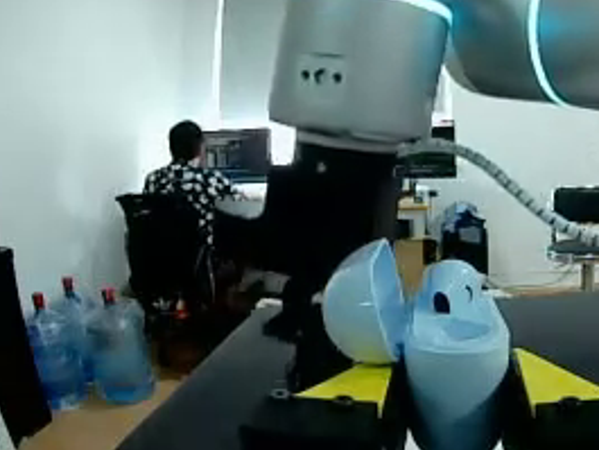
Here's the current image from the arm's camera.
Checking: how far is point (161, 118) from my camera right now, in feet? Roughly 9.9 ft.
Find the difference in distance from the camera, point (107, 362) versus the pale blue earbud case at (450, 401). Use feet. Roughly 5.8 ft.
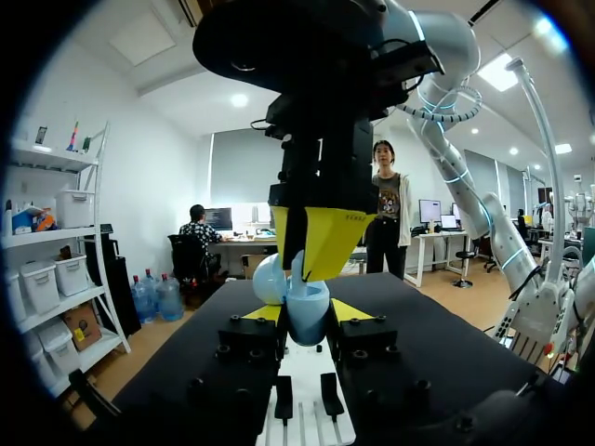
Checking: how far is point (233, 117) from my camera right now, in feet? Roughly 8.0 ft.
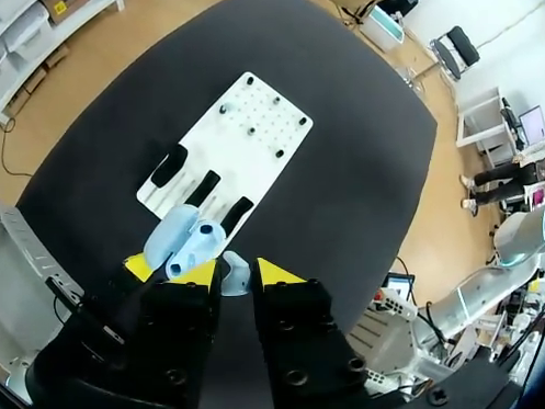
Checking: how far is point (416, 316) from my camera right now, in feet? Roughly 1.5 ft.
